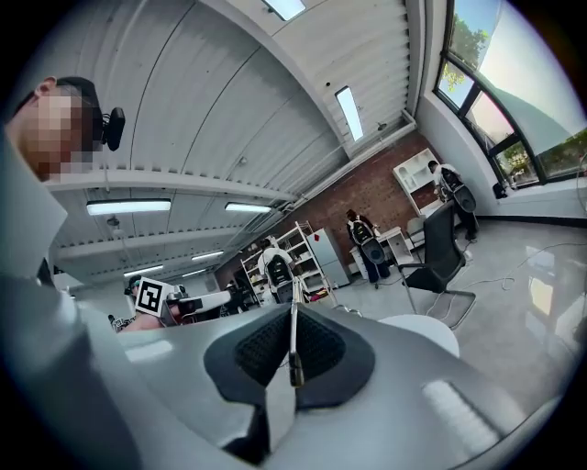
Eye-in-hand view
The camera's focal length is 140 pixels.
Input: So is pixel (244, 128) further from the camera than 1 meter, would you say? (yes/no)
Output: Yes.
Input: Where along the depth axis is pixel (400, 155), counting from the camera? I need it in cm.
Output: Looks like 253.7 centimeters.
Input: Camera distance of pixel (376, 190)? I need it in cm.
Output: That's 298.1 centimeters.
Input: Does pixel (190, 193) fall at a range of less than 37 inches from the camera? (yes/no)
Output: No.
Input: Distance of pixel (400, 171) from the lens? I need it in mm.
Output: About 2423 millimeters.
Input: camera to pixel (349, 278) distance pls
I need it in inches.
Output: That's 126.2 inches.
